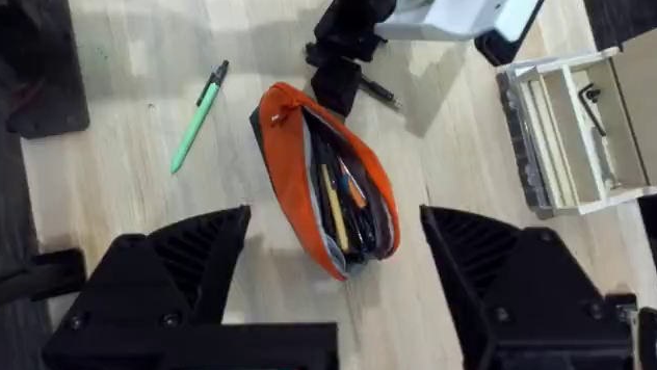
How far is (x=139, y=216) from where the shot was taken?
432mm

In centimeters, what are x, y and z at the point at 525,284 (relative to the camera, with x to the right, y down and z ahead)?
(6.1, 3.1, 11.7)

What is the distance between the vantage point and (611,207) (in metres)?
0.54

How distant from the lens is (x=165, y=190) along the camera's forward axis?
0.44 m

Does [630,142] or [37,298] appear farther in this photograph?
[630,142]

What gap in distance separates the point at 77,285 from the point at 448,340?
43.4 cm

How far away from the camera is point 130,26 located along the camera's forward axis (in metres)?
0.45

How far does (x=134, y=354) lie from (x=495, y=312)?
3.88 inches

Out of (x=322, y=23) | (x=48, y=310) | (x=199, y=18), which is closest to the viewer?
(x=322, y=23)

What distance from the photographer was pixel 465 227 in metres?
0.15

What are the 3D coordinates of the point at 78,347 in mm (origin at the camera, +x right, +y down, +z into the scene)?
(-66, 43, 101)

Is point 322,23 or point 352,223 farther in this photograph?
point 352,223

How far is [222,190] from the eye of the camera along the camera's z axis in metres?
0.45

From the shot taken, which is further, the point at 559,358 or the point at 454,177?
the point at 454,177

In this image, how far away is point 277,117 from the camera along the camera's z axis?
40.2 cm

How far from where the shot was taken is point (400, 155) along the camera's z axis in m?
0.49

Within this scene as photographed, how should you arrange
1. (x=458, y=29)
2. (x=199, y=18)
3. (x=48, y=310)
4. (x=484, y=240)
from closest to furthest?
(x=484, y=240)
(x=458, y=29)
(x=48, y=310)
(x=199, y=18)

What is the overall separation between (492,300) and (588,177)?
433mm

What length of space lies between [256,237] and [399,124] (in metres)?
0.23

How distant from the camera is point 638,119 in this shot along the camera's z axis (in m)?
0.46

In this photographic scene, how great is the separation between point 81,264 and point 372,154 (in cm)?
33.3

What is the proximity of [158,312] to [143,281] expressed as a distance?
0.054ft

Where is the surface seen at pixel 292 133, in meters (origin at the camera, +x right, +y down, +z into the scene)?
(-0.037, -0.054, 0.396)
